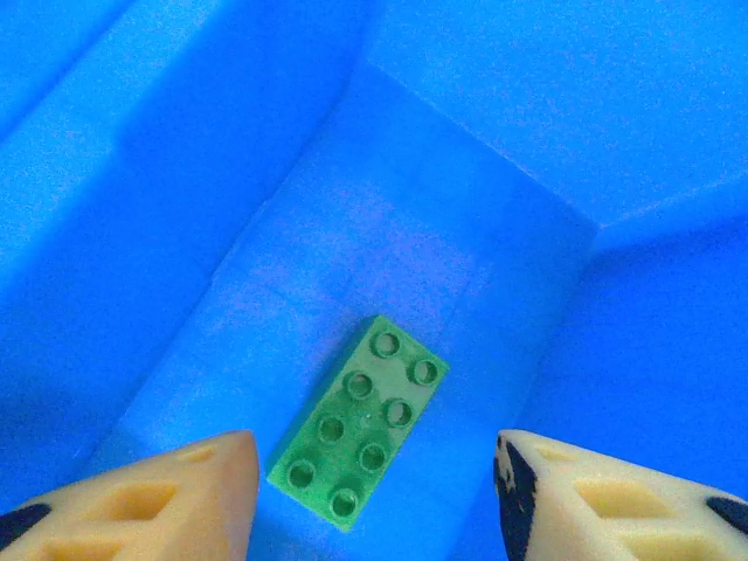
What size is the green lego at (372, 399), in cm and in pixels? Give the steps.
Real size ≈ 6.3 cm
Edges: (303, 504), (413, 339)
Apparent size = √((413 - 303)² + (504 - 339)²) = 198 px
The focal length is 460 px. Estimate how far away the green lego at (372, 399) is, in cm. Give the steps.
Depth = focal length · real size / apparent size = 460 · 6.3 / 198 = 14.6 cm
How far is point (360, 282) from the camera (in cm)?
17.6
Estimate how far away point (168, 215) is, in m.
0.090
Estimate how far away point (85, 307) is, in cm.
7.8
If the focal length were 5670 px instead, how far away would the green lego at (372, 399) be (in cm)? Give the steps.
Depth = focal length · real size / apparent size = 5670 · 6.3 / 198 = 180.4 cm
